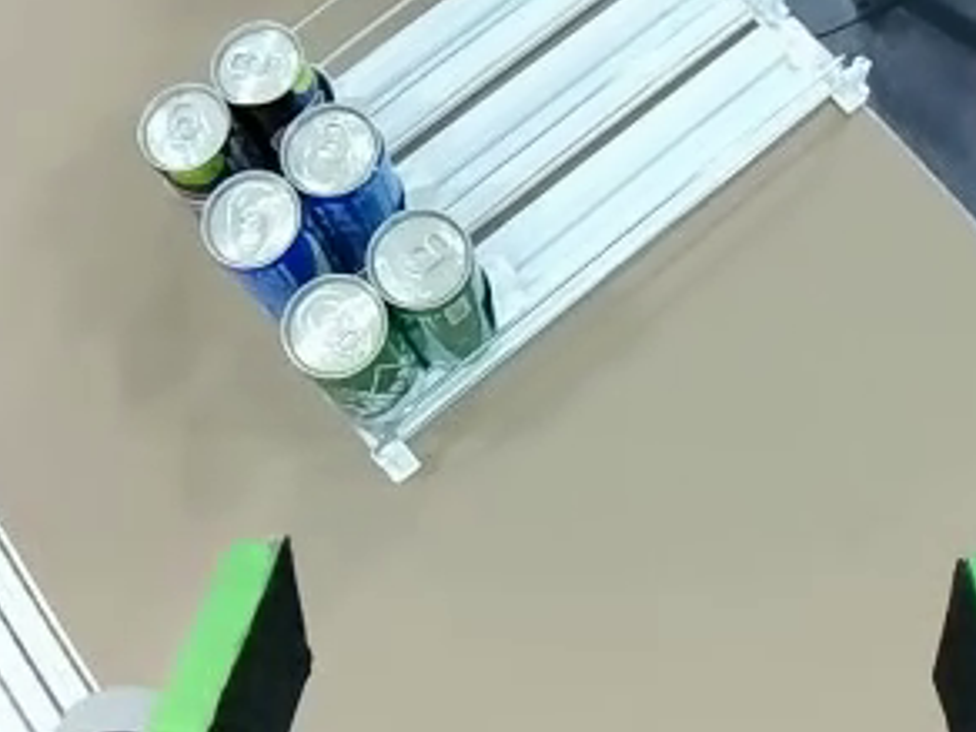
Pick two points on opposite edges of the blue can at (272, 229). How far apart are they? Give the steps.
Actual size ~ 4.7 cm
Endpoints: (234, 268), (300, 202)
Apparent size = sqrt((300 - 234)**2 + (268 - 202)**2) = 93 px
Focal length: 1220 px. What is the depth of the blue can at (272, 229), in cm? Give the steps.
Distance = focal length * actual size / apparent size = 1220 * 4.7 / 93 = 61.7 cm
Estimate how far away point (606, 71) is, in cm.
76.5
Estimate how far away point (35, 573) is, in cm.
66.7
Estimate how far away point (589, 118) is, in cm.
75.5
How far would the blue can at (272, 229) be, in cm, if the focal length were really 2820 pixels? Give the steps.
Distance = focal length * actual size / apparent size = 2820 * 4.7 / 93 = 142.5 cm
